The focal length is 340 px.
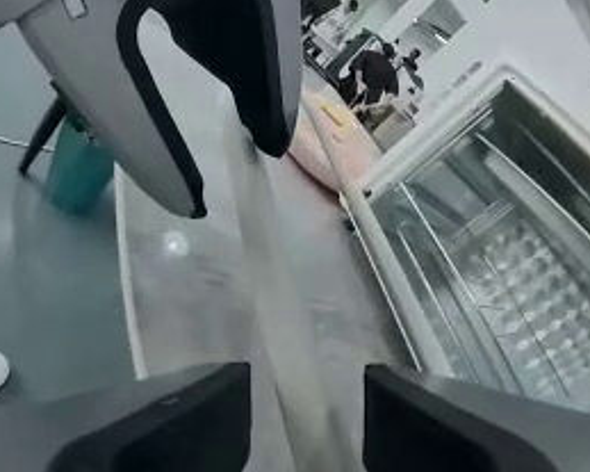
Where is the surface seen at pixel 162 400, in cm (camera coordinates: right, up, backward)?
(-3.2, -4.0, -7.8)

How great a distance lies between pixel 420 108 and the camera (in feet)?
14.59

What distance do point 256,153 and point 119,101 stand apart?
0.07 metres

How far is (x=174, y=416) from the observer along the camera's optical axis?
0.239ft

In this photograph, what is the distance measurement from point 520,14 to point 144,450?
18.474 ft

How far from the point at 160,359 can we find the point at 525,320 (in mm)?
470

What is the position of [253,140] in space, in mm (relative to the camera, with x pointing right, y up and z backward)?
(-20, 46, -162)

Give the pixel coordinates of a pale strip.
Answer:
[269,304]

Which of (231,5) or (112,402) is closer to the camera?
(112,402)

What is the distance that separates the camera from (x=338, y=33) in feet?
16.42

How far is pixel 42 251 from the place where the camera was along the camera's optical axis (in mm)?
838

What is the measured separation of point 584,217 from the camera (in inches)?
9.16

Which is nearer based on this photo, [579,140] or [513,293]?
[579,140]

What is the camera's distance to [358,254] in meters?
0.39

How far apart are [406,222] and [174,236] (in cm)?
31.8

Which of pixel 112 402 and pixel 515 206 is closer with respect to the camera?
pixel 112 402

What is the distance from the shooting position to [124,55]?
9.6 centimetres

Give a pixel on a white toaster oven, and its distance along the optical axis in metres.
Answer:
[568,277], 0.394 metres

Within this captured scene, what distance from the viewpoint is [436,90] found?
438.3cm
